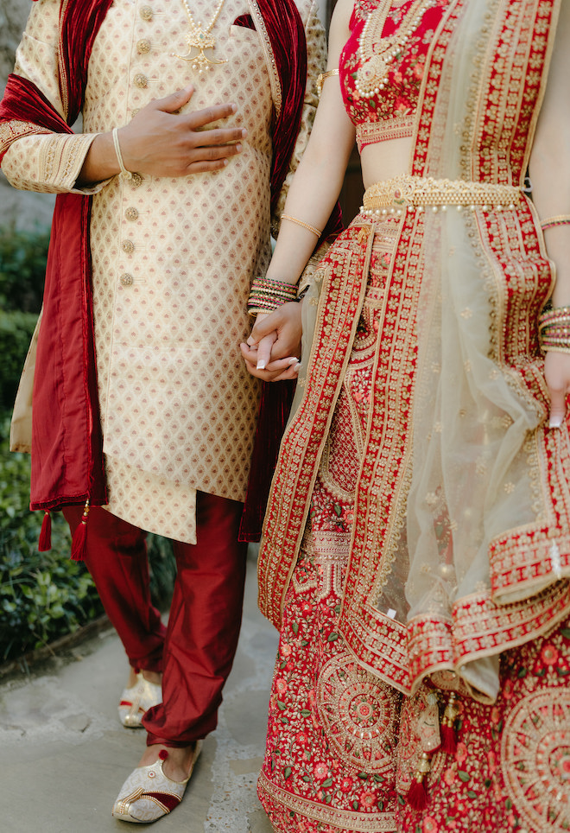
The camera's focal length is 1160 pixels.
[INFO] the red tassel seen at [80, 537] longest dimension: 0.10 m
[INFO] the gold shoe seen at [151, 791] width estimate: 0.09 m
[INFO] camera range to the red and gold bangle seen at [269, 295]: 1.79 m
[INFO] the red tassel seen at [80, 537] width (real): 0.02 m
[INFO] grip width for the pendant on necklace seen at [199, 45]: 0.07 m
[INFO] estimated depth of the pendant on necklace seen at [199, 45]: 1.80 m
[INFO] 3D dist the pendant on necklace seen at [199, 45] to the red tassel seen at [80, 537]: 0.83 m
